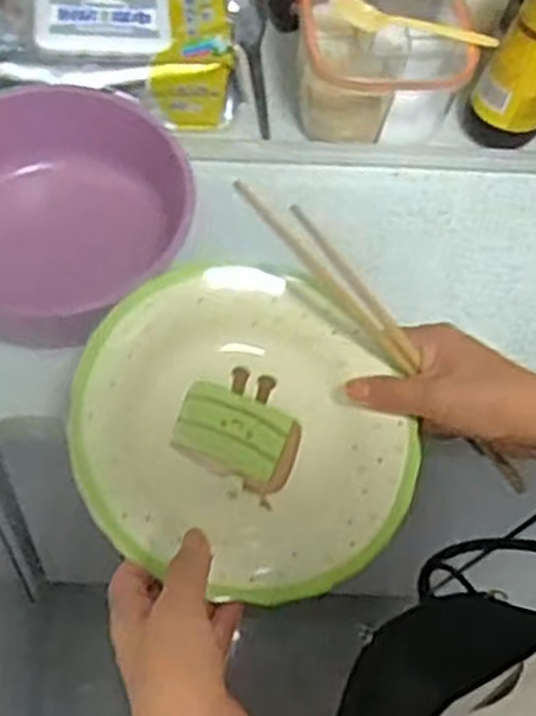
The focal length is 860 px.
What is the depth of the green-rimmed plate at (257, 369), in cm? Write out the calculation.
Endpoints: (66, 435), (420, 435)
Physical size: about 21.7 cm
Size in pixels = 420 - 66 = 354 px
Distance from the camera = focal length * physical size / size in pixels = 860 * 21.7 / 354 = 52.7 cm
